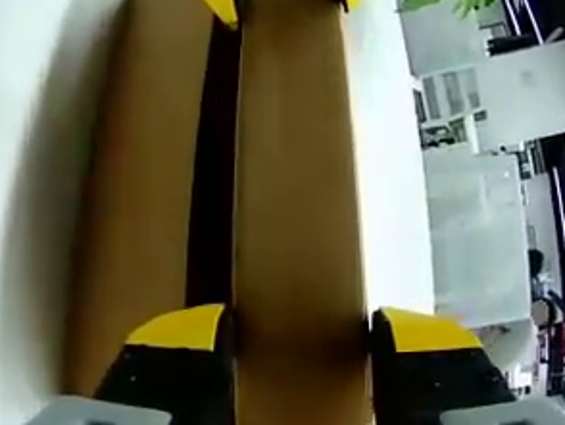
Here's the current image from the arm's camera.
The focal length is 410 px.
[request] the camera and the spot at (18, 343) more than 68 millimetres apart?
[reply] Yep.
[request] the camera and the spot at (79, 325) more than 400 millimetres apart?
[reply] Nope.
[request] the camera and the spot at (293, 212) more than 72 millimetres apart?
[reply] Yep.
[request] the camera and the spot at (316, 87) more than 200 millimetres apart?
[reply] Nope.
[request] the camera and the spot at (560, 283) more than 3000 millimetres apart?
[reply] Yep.
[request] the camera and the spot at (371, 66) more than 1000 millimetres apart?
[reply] Nope.
